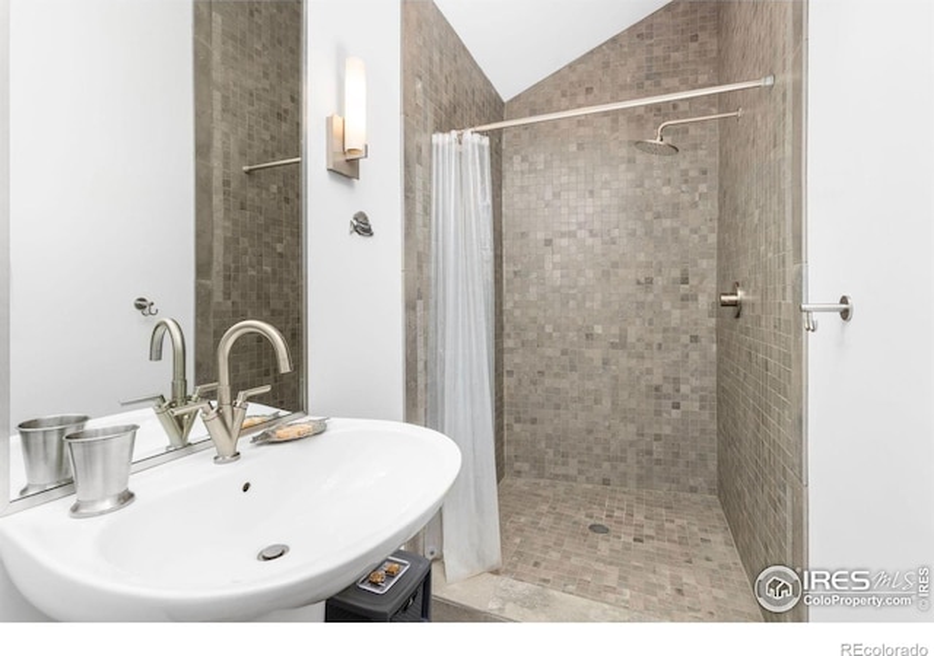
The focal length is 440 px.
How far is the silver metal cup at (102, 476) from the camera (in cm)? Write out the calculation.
Opposite edges: (102, 427), (102, 514)
True span ≈ 14.0 cm
Apparent span = 514 - 427 = 87 px
Depth = focal length · true span / apparent span = 440 · 14.0 / 87 = 70.8 cm
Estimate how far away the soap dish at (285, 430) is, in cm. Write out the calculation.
Opposite edges: (251, 441), (327, 423)
True span ≈ 19.1 cm
Apparent span = √((327 - 251)² + (441 - 423)²) = 78 px
Depth = focal length · true span / apparent span = 440 · 19.1 / 78 = 107.7 cm
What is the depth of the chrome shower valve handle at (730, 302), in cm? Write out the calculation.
Opposite edges: (735, 282), (735, 318)
True span ≈ 15.1 cm
Apparent span = 318 - 282 = 36 px
Depth = focal length · true span / apparent span = 440 · 15.1 / 36 = 184.6 cm
